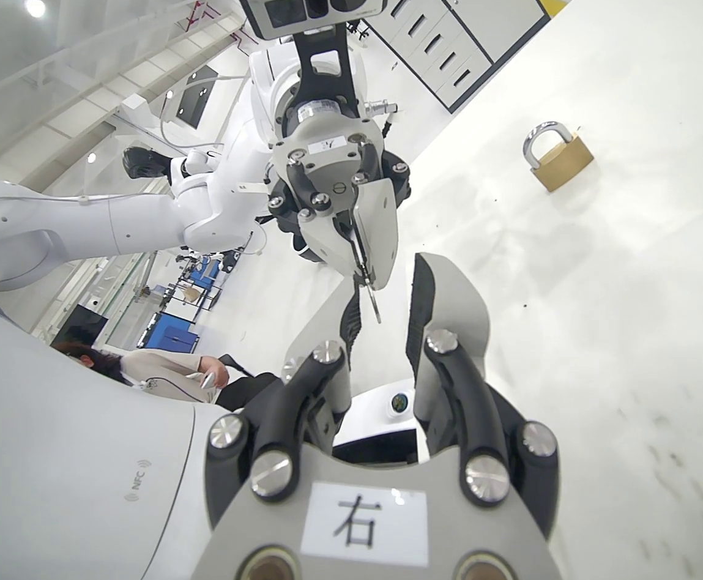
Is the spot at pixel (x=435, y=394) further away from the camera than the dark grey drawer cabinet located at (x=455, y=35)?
No
